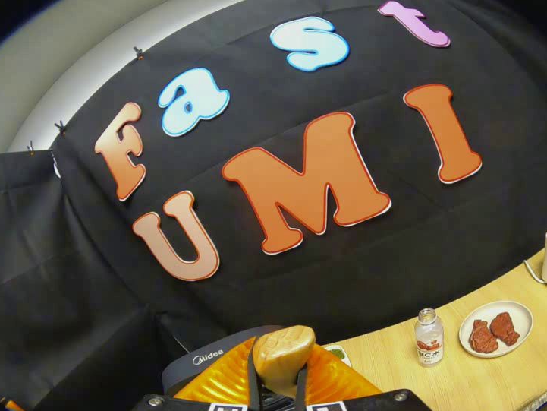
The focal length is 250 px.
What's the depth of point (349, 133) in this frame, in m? 0.546 metres.
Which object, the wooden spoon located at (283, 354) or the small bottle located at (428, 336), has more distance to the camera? The small bottle.
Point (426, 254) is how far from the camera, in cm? 55.6 centimetres.
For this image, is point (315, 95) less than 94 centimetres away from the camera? Yes.
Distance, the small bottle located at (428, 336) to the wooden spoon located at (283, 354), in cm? 42.9 centimetres.
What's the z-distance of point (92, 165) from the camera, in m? 0.745 metres.
